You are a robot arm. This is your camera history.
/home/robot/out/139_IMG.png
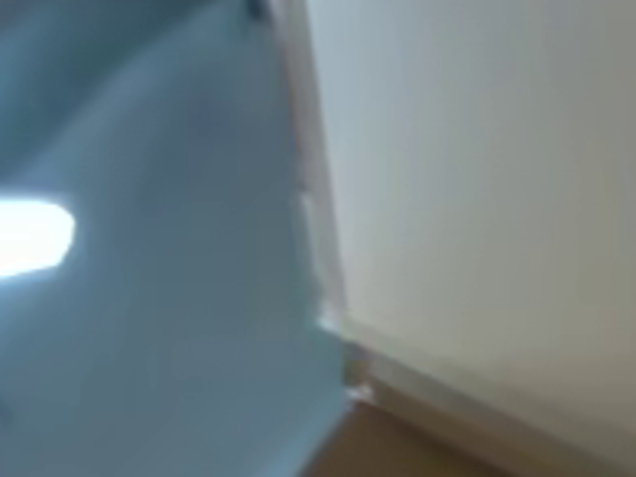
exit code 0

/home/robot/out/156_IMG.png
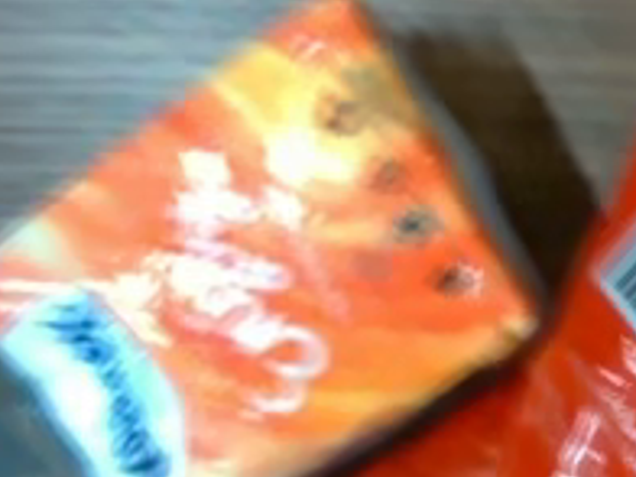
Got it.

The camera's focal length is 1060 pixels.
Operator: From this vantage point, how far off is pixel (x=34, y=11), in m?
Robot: 0.2 m
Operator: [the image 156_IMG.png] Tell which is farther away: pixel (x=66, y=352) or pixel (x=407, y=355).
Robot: pixel (x=66, y=352)
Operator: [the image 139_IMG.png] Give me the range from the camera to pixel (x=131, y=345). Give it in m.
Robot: 3.4 m
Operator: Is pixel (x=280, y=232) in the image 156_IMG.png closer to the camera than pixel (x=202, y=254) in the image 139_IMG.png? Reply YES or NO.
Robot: YES
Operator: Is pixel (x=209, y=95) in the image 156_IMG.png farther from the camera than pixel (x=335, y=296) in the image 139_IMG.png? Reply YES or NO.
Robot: NO
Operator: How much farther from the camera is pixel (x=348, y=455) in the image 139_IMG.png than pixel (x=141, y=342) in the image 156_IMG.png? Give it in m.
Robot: 1.0 m
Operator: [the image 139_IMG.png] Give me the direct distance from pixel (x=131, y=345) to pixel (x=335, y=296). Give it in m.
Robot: 2.2 m
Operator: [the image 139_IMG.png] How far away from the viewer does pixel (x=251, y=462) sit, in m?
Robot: 3.8 m
